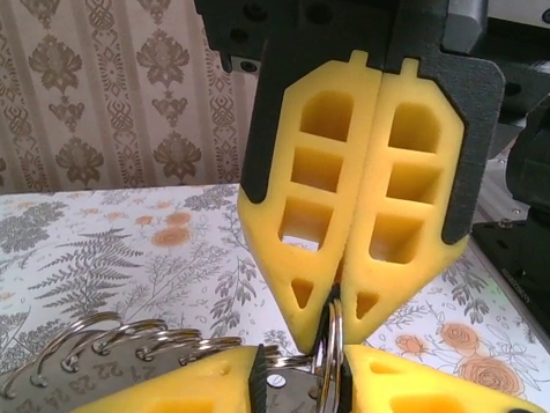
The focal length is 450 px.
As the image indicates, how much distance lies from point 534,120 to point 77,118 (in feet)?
1.84

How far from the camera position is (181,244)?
476 mm

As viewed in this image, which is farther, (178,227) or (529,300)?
(178,227)

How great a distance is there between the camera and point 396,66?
9.4 centimetres

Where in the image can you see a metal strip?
(126, 376)

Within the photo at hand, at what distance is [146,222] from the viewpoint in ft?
1.71

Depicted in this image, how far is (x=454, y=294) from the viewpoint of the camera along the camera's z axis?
37.8 centimetres

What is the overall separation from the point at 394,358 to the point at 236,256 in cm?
37.4

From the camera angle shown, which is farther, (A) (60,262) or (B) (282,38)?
(A) (60,262)

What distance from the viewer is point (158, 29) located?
576 mm

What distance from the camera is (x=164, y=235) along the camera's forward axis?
19.49 inches

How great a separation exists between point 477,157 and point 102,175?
64.6 cm

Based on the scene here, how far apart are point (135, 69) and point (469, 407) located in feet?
2.01

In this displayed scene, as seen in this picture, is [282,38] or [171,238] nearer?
[282,38]

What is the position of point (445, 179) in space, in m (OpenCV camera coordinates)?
(0.036, -0.006, 0.095)

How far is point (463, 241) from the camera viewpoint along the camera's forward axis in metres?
0.10

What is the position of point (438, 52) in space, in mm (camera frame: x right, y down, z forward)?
(35, -33, 93)

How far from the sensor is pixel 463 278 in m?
0.40
